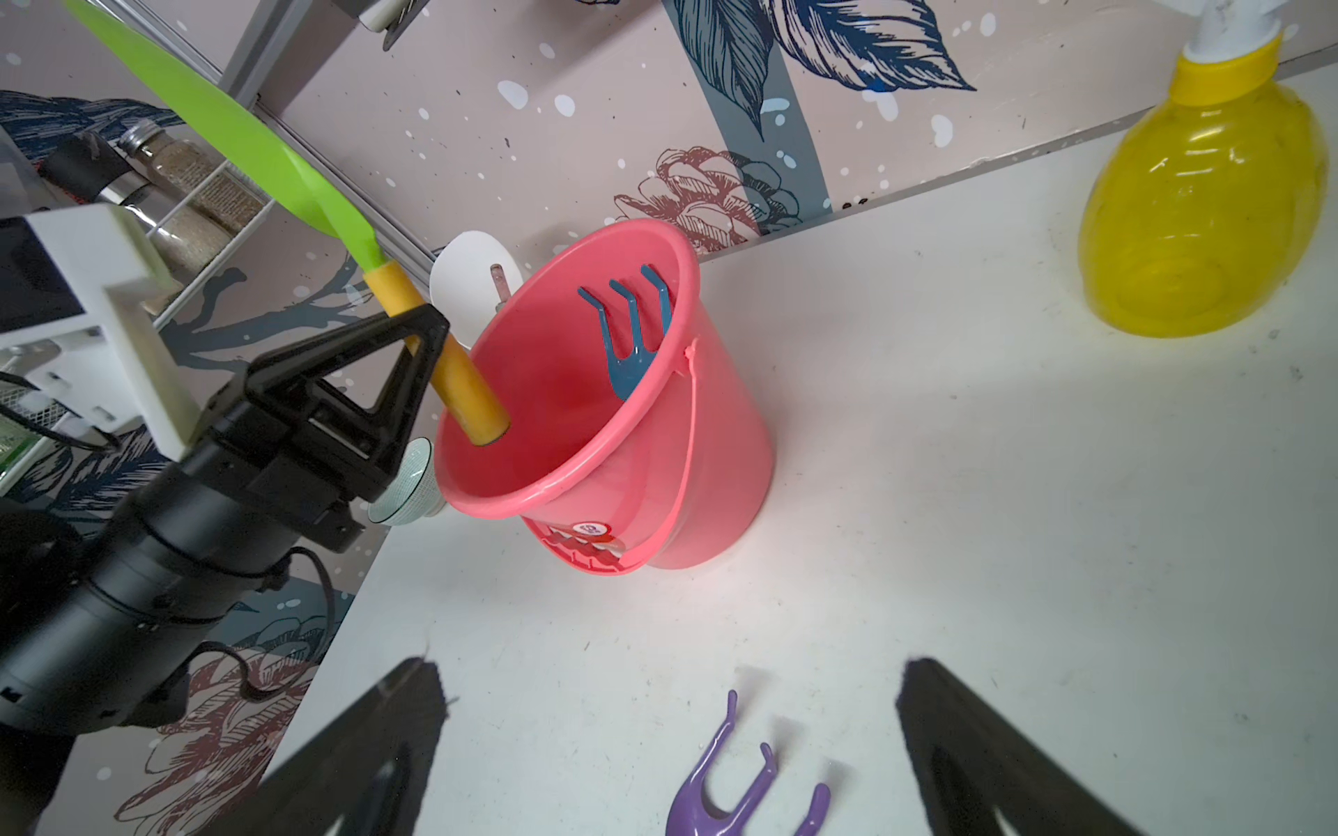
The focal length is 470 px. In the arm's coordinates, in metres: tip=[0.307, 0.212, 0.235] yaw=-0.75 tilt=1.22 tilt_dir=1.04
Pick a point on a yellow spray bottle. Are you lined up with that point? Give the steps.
Yellow spray bottle: at (1205, 201)
Spot straight below the gripper: (895, 777)
Gap right in the picture ≈ 0.212 m
Gap up in the picture ≈ 0.192 m
Picture right, in the arm's axes = (cos(yaw), sin(yaw)) = (cos(-0.75), sin(-0.75)) = (0.732, -0.682)
Picture up, in the arm's axes = (-sin(yaw), cos(yaw)) = (0.682, 0.732)
Move = gap right · picture right + gap up · picture up = 0.212 · (0.732, -0.682) + 0.192 · (0.682, 0.732) = (0.286, -0.004) m
New position = tip + move = (0.307, 0.212) + (0.286, -0.004) = (0.593, 0.208) m
Length of the move = √(0.286² + (-0.004)²) = 0.286 m
Lined up (within 0.02 m)? 0.286 ≥ 0.02, so no
